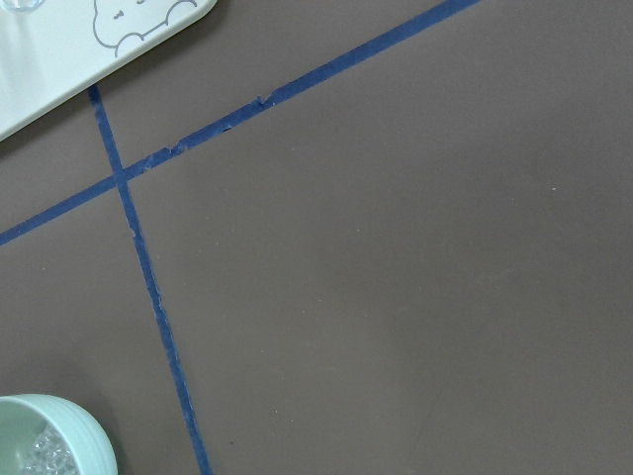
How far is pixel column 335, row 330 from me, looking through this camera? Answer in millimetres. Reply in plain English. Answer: In camera coordinates, pixel column 335, row 330 has a depth of 301 mm.
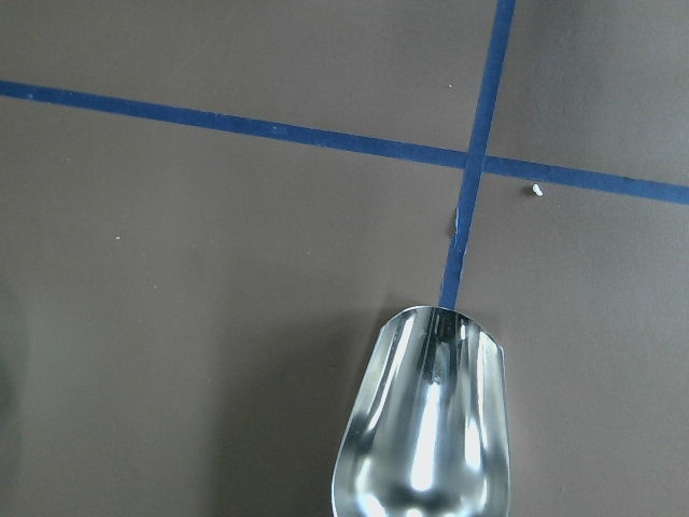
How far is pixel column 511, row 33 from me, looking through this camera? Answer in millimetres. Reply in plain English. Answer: In camera coordinates, pixel column 511, row 33 has a depth of 291 mm.
